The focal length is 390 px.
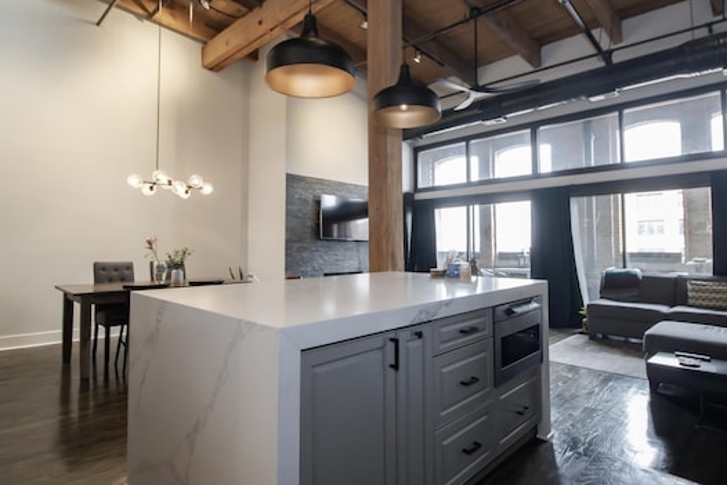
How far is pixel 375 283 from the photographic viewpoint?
7.71 ft

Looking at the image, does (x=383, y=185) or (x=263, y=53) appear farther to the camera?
(x=263, y=53)

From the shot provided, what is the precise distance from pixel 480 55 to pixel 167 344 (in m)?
6.54

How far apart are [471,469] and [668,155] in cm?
557

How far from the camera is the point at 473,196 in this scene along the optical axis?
24.6 ft

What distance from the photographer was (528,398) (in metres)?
2.32

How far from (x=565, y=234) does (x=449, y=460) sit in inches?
212

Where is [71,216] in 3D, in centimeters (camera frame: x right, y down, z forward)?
(-351, -33, 492)

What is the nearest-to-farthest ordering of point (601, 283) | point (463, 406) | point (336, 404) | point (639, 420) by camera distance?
point (336, 404) < point (463, 406) < point (639, 420) < point (601, 283)

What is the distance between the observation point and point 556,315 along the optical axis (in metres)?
6.19

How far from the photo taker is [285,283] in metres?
2.36

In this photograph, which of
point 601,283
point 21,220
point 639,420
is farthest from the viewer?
point 601,283

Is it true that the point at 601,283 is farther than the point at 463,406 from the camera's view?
Yes

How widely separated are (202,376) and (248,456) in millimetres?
354

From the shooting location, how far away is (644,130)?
5.50 metres

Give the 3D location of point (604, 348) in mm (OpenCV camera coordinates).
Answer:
(2922, 1280, 4652)

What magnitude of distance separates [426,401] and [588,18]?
5.76m

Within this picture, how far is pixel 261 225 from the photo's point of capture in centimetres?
642

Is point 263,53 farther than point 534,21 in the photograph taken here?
Yes

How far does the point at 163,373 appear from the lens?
169 centimetres

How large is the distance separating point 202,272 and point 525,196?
545 cm

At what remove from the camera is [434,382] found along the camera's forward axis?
166 cm

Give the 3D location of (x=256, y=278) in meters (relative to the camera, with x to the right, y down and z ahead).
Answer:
(-1.67, 0.55, 6.30)
